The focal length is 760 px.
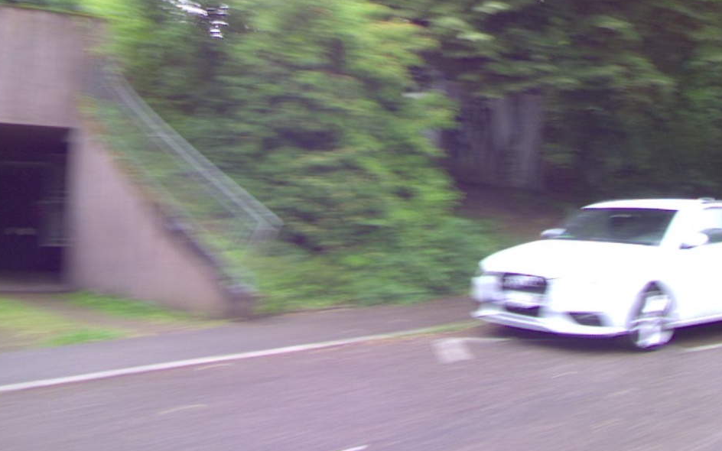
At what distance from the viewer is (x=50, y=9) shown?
15.4 m

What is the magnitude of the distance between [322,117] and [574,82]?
167 inches

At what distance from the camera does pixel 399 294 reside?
10.4 meters

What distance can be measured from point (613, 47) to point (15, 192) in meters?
16.2

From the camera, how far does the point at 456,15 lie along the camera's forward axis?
11.1 metres

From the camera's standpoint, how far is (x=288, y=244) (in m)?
10.5

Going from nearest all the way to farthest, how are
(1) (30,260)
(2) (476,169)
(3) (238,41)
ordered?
(3) (238,41) → (2) (476,169) → (1) (30,260)

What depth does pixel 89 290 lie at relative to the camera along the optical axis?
12.6 metres

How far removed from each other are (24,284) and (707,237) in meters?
13.9

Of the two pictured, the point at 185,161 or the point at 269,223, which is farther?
the point at 185,161

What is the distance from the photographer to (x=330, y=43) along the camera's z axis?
1125cm

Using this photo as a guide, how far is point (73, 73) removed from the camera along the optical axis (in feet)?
51.4

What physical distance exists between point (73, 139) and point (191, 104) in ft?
12.0

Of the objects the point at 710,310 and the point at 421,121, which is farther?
the point at 421,121

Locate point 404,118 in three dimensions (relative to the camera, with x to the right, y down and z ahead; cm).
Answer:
(63, -156, 1143)

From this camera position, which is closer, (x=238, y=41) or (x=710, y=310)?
(x=710, y=310)

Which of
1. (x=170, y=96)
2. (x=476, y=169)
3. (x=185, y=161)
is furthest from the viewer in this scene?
(x=476, y=169)

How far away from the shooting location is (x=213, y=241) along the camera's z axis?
10.4 metres

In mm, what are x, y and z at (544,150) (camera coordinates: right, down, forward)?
(4951, -1992, 21243)

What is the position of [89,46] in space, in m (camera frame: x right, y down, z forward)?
(-5.91, -3.73, 15.80)

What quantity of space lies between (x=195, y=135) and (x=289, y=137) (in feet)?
7.82

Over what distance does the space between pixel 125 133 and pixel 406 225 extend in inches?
240

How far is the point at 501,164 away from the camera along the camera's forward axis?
1771cm
